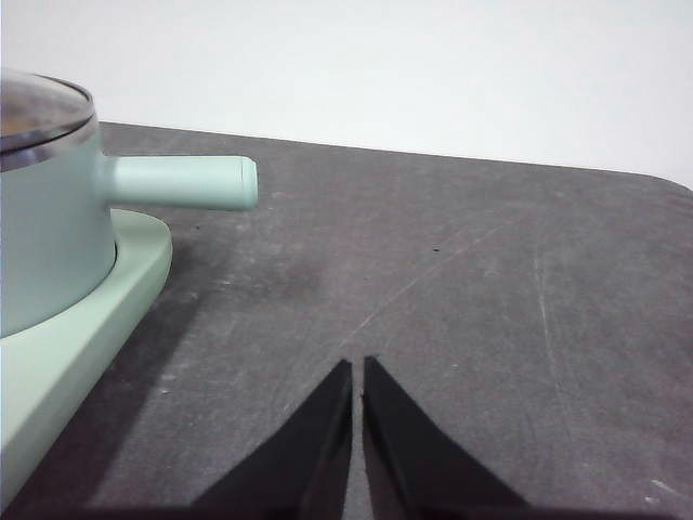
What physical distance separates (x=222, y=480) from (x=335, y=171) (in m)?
0.58

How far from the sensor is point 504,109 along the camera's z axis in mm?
685

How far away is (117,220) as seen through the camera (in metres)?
0.34

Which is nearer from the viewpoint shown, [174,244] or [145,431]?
[145,431]

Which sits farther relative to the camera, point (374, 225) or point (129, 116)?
point (129, 116)

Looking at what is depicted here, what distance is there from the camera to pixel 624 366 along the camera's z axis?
0.35 meters

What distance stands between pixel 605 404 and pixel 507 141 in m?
0.48

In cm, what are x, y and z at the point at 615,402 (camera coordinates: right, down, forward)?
(16.7, 9.3, 31.5)

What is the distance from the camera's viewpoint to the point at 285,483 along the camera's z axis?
0.234ft

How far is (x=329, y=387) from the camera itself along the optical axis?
103 millimetres

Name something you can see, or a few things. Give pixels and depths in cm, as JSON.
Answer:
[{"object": "steamer", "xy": [49, 244], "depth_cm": 23.6}]

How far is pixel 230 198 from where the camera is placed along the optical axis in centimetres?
27.2

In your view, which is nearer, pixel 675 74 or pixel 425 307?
pixel 425 307

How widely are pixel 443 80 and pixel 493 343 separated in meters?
0.44

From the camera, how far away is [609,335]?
0.38m

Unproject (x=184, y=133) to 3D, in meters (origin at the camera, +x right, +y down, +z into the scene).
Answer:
(-0.245, -0.179, 0.705)

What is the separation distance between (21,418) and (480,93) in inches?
25.24

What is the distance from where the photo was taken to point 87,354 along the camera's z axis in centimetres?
23.8
